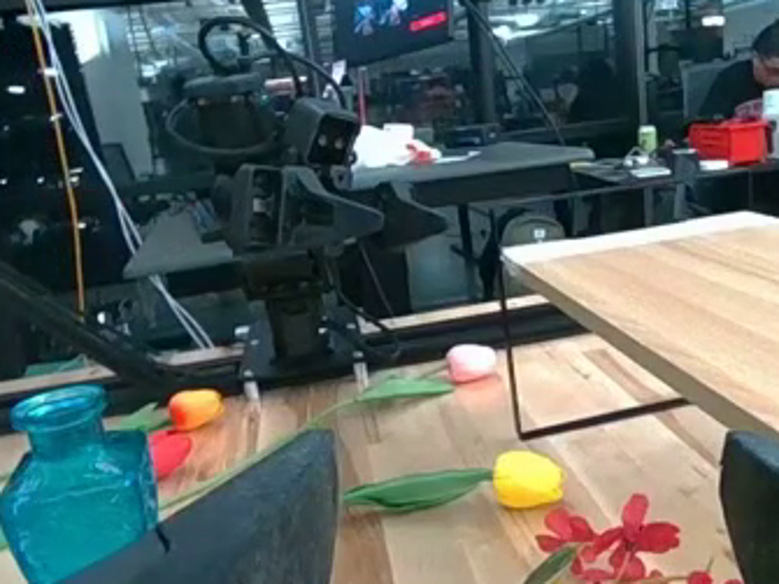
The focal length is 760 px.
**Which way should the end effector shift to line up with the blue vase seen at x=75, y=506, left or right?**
left

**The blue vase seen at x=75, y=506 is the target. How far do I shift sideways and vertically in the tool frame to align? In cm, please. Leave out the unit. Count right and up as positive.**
(-21.2, -16.2)

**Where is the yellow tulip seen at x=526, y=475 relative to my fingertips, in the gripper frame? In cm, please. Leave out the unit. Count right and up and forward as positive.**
(2.4, -19.9, 31.8)

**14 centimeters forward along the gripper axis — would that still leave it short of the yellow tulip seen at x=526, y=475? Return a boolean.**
true

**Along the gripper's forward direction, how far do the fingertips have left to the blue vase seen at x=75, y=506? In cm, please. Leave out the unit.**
22.8

